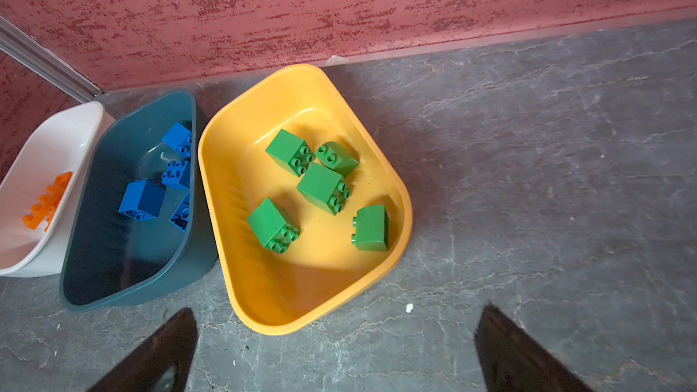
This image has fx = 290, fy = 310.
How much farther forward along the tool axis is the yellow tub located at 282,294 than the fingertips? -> 13.3cm
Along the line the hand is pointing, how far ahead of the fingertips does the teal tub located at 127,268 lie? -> 20.4cm
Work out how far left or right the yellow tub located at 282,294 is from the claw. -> 4.6cm left
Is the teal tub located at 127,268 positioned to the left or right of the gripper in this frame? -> left
